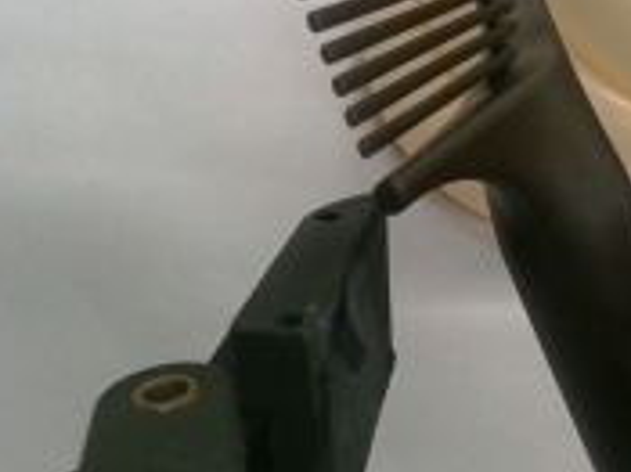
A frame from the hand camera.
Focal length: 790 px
Query: Distance from camera to point (106, 225) minus distance to point (603, 293): what is it? Give it in millimetres. Digits only.
Result: 93
Query: distance camera point (84, 77)
Give it in millimetres. Digits only.
Result: 204
Query: What's the depth to point (456, 358)? Give it in millimetres. Digits only.
Result: 211
